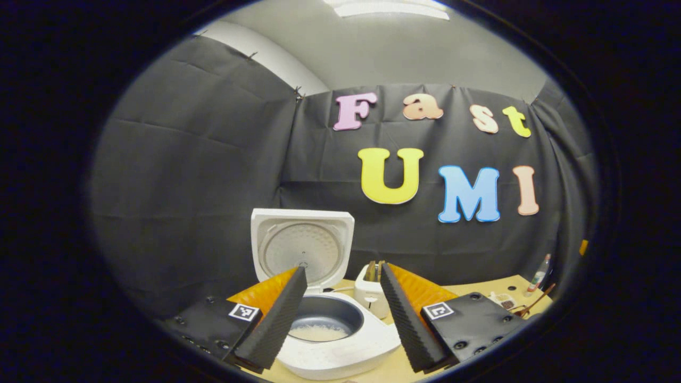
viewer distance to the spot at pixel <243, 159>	0.842 m
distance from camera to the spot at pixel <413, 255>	0.720 m
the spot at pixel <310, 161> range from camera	1.061 m
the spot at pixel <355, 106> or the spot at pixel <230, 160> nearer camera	the spot at pixel <230, 160>
